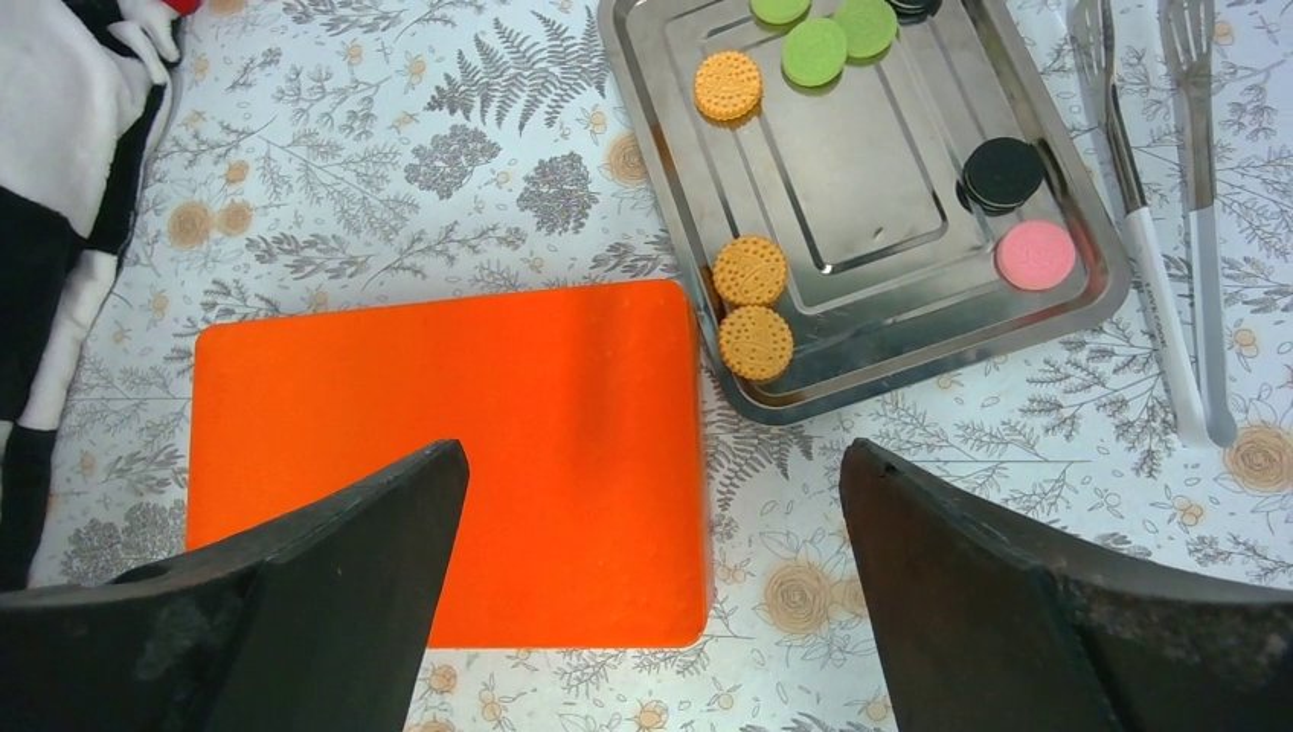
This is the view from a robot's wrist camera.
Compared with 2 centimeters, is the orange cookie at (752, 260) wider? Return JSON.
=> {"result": true}
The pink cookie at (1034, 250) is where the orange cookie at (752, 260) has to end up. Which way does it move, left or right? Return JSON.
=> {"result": "right"}
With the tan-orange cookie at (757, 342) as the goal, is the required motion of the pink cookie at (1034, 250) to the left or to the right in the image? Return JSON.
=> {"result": "left"}
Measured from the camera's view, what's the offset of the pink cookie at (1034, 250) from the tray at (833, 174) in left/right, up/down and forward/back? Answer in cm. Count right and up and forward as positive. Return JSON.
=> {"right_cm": 12, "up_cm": -6, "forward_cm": -3}
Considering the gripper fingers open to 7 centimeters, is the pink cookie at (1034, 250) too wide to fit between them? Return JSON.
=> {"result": false}
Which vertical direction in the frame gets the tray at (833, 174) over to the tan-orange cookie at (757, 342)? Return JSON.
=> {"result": "down"}
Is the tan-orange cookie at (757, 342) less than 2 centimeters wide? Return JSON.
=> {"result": false}
